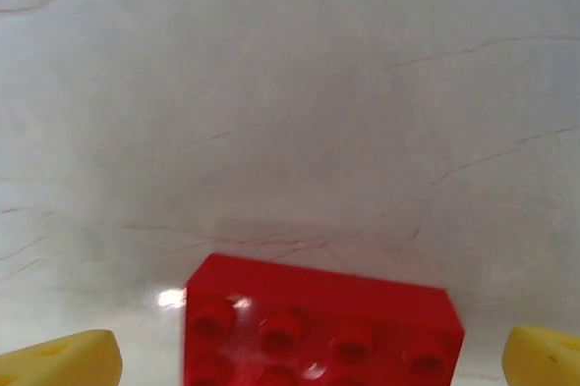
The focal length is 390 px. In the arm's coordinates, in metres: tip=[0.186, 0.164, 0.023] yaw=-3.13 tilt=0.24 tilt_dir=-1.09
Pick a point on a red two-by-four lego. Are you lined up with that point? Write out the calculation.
Red two-by-four lego: pixel (323, 354)
Where the gripper would land: (310, 348)
Error right in the picture ≈ 0.004 m
Error up in the picture ≈ 0.001 m
Picture right, in the arm's axes = (cos(yaw), sin(yaw)) = (cos(-3.13), sin(-3.13)) = (-1.000, -0.012)
Picture up, in the arm's axes = (-sin(yaw), cos(yaw)) = (0.012, -1.000)
Move = error right × picture right + error up × picture up = 0.004 × (-1.000, -0.012) + 0.001 × (0.012, -1.000) = (-0.004, -0.001) m
Target = tip + move = (0.186, 0.164) + (-0.004, -0.001) = (0.182, 0.163) m
Distance to move = √((-0.004)² + (-0.001)²) = 0.004 m
Lined up (within 0.02 m)? 0.004 < 0.02, so yes
